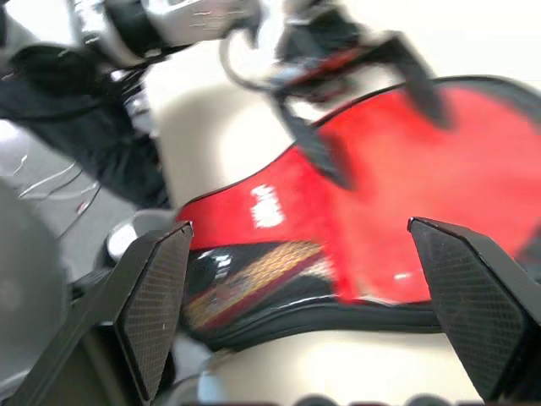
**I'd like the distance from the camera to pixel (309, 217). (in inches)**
9.5 inches

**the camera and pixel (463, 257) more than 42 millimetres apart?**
Yes

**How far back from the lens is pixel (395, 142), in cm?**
24.3 centimetres

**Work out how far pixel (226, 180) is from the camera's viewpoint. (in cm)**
30.2 centimetres

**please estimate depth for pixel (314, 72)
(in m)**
0.219 metres

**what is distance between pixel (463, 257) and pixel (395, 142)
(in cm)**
18.3 centimetres

